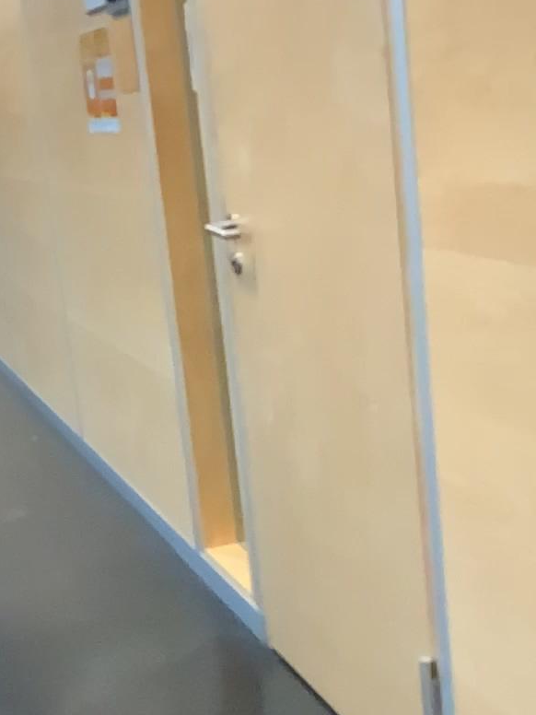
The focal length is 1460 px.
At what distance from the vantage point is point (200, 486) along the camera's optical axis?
3882 mm

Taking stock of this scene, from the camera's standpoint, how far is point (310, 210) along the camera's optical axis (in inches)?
108

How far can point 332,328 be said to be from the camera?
2.77 meters

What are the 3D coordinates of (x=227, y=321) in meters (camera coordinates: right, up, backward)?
(-0.10, 0.09, -3.48)

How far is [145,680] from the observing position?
340 centimetres

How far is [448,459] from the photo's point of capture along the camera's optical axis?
2.39 metres

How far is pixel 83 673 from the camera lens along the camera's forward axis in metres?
3.47

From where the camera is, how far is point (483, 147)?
6.91 ft

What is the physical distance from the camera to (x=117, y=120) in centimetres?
413

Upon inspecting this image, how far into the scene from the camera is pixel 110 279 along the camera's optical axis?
14.6ft

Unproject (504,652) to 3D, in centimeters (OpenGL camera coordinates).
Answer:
(37, -46, -230)
